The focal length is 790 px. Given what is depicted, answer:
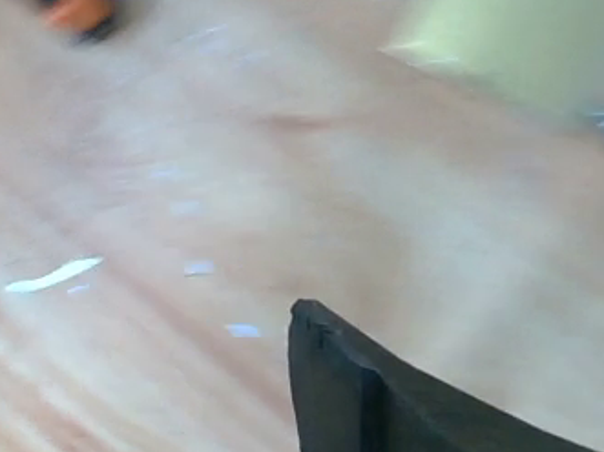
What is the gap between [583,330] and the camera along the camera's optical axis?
264 mm

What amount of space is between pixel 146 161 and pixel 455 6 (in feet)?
0.36

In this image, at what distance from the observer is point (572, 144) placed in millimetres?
257

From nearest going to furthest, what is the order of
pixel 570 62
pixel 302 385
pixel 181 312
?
pixel 302 385
pixel 570 62
pixel 181 312

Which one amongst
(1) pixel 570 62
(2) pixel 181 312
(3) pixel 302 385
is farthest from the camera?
(2) pixel 181 312

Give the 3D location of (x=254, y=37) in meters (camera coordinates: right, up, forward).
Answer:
(-0.016, 0.062, 0.258)

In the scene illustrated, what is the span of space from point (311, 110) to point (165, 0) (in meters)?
0.06

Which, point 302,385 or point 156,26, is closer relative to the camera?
point 302,385

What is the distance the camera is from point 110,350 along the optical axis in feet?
0.91

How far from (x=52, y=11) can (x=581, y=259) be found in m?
0.18

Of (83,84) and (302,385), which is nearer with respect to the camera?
(302,385)

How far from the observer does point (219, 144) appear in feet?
0.86

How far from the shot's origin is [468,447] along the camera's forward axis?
0.275 feet

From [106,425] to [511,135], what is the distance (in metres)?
0.17

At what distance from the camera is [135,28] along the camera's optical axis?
0.26 m

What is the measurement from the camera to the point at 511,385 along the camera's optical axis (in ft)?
0.88

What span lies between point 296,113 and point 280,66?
0.64 inches

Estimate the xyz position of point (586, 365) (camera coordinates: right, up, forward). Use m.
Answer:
(0.085, -0.043, 0.266)

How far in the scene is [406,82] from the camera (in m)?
0.26

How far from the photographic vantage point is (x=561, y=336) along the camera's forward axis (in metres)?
0.27

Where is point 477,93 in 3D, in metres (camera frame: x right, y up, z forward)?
(0.052, 0.041, 0.257)

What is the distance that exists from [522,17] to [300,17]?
0.07 m
